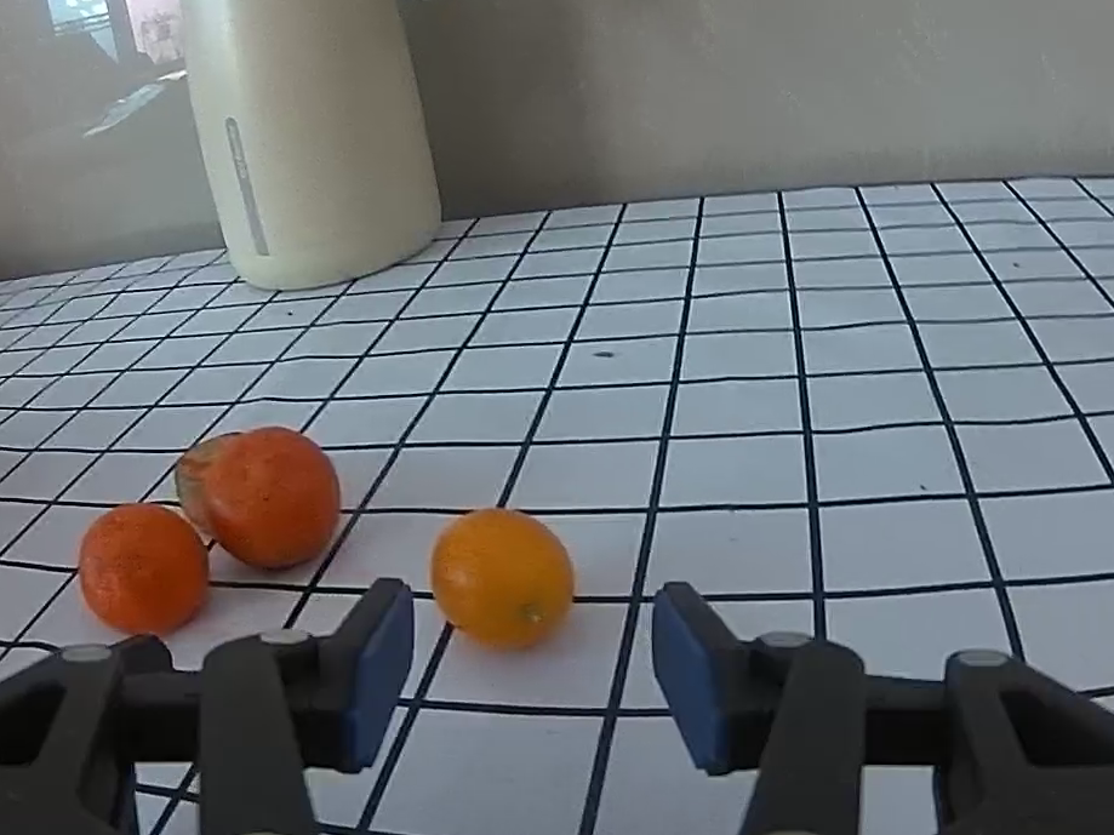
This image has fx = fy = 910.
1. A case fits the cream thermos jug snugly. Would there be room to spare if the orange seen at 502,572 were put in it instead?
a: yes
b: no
a: yes
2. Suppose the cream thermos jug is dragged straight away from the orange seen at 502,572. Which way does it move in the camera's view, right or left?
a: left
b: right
a: left
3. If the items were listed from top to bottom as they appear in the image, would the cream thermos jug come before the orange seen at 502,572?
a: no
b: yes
b: yes
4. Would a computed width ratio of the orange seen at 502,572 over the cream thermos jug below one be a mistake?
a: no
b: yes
a: no
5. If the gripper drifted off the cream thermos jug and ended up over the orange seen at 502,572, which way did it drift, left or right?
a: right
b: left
a: right
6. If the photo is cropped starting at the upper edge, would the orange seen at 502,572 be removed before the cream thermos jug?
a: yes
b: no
b: no
